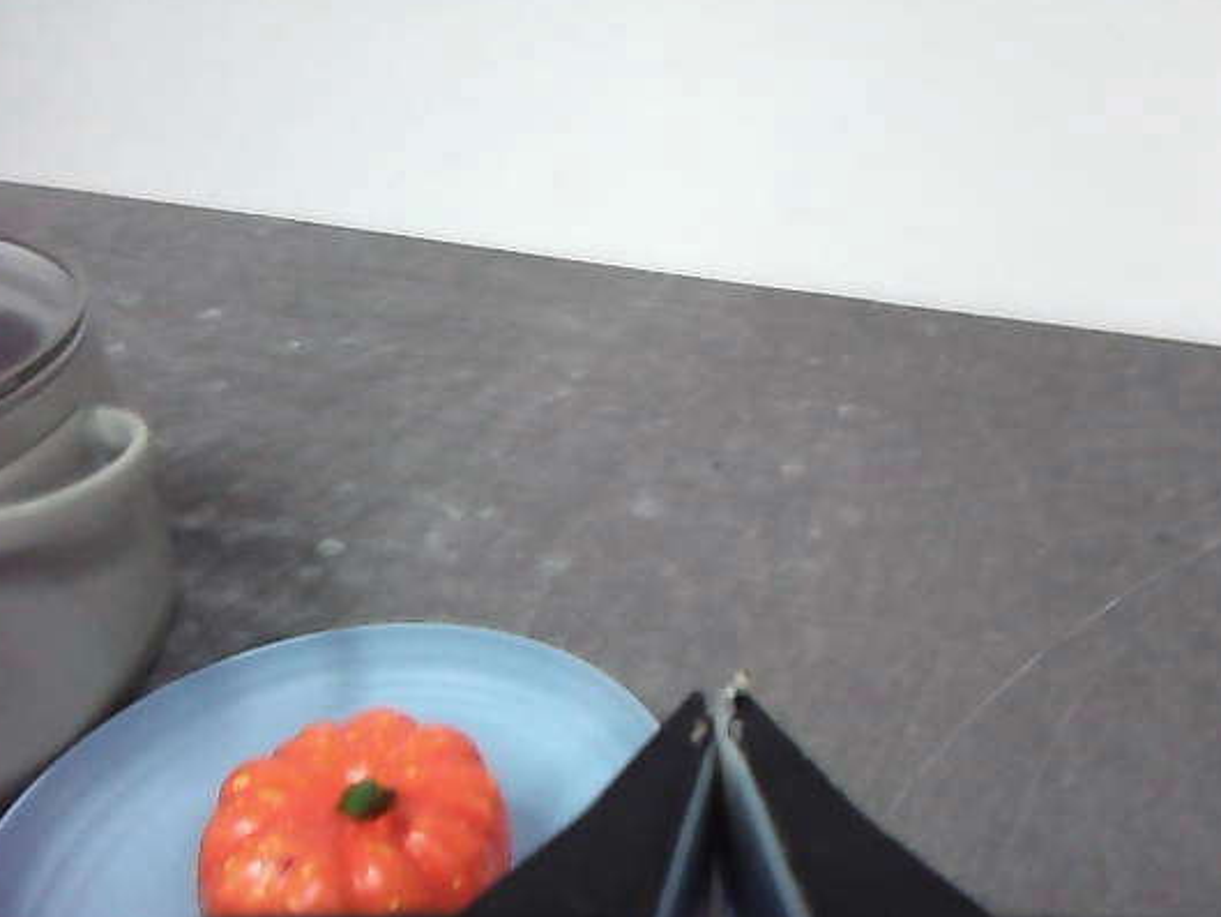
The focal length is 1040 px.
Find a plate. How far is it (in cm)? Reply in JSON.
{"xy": [102, 821], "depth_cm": 32.2}
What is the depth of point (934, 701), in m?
0.399
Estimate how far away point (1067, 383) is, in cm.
65.4
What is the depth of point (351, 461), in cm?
53.2
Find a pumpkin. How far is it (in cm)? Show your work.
Position in the image: (358, 842)
Edges: (214, 814), (506, 809)
Size in the image = √((506 - 214)² + (814 - 809)²) = 292 px
Actual size ≈ 7.3 cm
Depth = focal length × actual size / size in the image = 1040 × 7.3 / 292 = 26.0 cm
